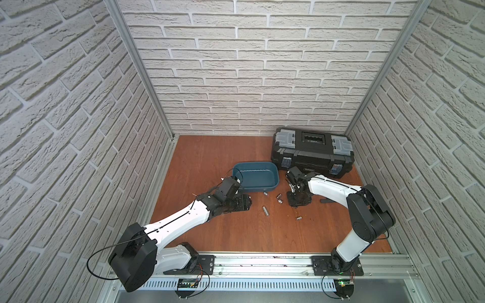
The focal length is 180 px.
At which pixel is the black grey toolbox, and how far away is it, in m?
(326, 154), 0.916 m
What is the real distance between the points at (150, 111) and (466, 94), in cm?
130.3
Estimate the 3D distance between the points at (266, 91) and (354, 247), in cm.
81.4
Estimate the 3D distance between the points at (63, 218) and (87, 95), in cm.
39.2
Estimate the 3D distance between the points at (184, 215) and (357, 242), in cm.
51.8
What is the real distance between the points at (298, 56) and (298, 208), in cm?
73.8
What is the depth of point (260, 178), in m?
1.044
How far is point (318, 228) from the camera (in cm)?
85.9
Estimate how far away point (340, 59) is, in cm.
88.6
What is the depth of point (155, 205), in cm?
92.3
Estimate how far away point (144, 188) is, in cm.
96.7
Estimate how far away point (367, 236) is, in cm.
47.6
